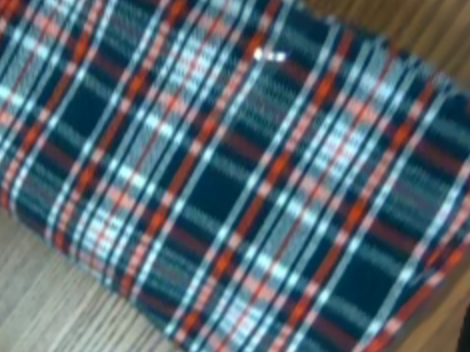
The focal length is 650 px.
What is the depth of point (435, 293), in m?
0.294
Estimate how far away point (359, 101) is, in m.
0.271
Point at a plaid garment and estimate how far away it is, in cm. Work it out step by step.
Position in the image: (237, 155)
Opposite edges: (99, 277), (309, 10)
Size in pixels = √((309 - 99)² + (277 - 10)²) = 340 px
True size ≈ 15.8 cm
Depth = focal length · true size / size in pixels = 650 · 15.8 / 340 = 30.2 cm
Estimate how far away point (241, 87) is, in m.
0.279
